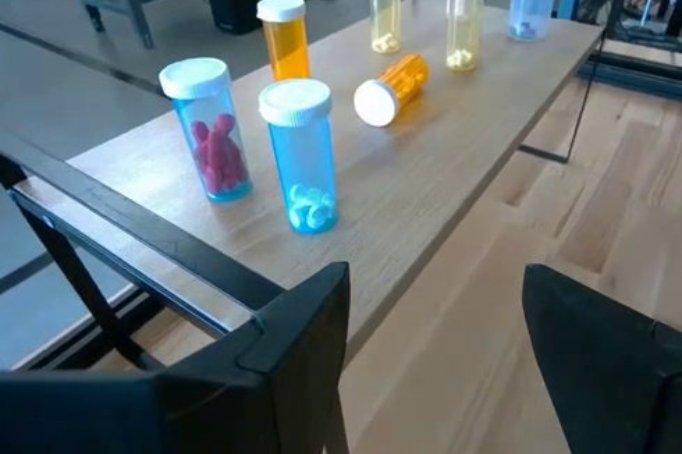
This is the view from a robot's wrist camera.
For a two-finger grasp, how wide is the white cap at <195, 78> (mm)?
27 mm
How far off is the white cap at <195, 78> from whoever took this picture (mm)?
186 mm
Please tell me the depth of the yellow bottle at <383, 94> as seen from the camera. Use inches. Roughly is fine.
10 in
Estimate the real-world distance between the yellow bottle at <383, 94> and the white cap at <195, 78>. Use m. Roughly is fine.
0.11 m
